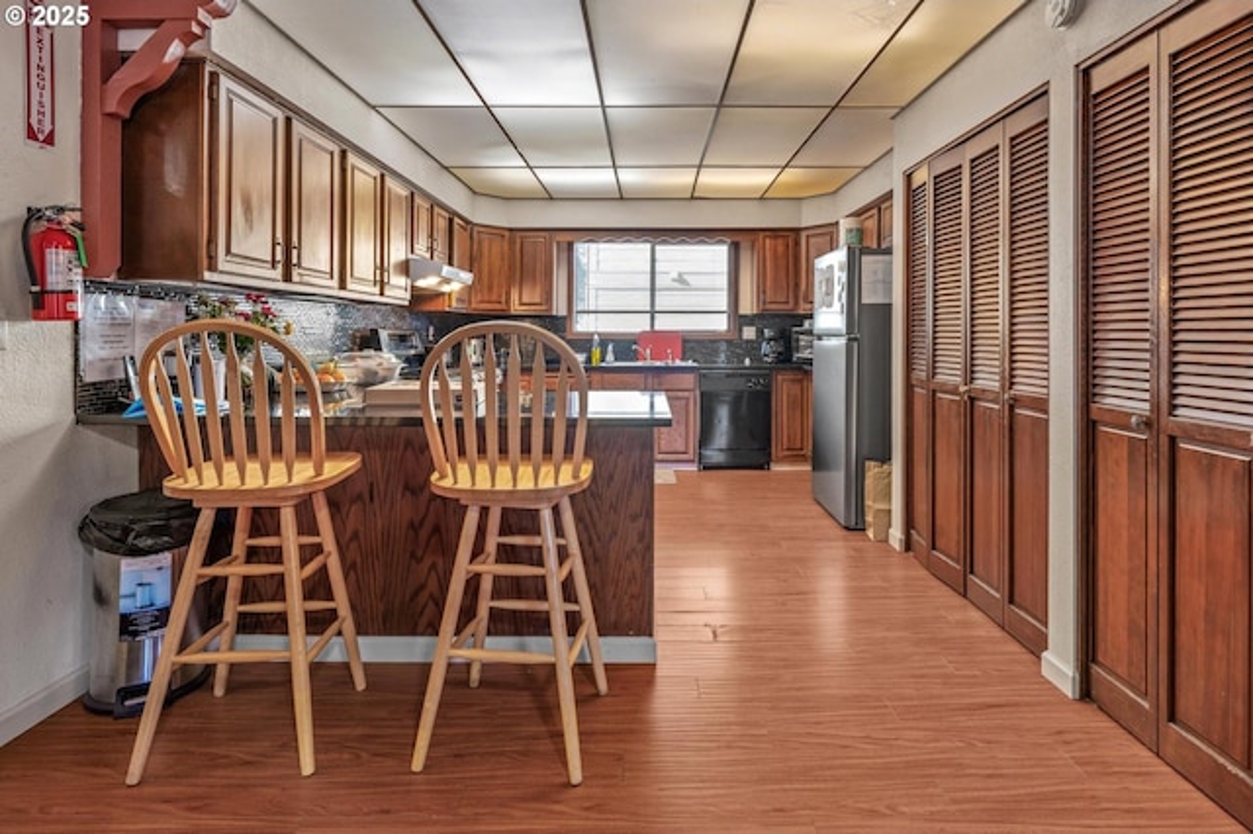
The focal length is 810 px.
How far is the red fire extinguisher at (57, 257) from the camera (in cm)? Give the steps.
Edges: (54, 206), (54, 320)
True size ≈ 30.5 cm
Size in pixels = 320 − 206 = 114 px
Depth = focal length × true size ÷ size in pixels = 810 × 30.5 ÷ 114 = 216.7 cm
